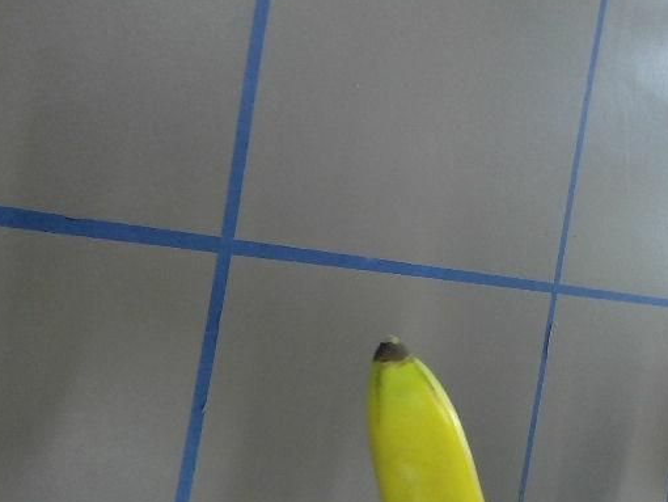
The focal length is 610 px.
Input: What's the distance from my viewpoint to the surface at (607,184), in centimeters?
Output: Roughly 67.5cm.
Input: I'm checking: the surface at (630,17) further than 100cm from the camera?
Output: no
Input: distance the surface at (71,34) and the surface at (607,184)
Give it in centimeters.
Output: My estimate is 57.1cm.
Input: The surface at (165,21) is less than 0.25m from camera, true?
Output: no
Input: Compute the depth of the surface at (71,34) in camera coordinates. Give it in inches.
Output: The depth is 12.1in.
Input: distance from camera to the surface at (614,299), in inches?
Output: Its depth is about 28.3in.
